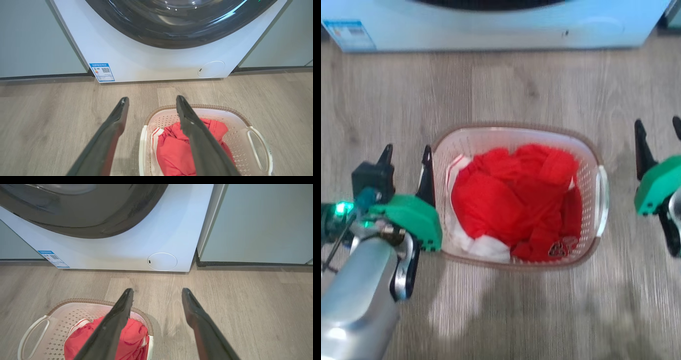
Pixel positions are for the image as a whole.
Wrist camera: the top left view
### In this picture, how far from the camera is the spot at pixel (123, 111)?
85 millimetres

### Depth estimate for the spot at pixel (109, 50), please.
382 millimetres

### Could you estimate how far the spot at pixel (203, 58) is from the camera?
446 millimetres

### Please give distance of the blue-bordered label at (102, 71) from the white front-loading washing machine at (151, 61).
198 millimetres

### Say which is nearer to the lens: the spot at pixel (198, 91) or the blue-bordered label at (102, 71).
the blue-bordered label at (102, 71)

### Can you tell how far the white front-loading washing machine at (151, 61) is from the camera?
438 millimetres

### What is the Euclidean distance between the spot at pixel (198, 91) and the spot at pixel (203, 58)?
169 millimetres

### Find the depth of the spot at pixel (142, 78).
518 millimetres

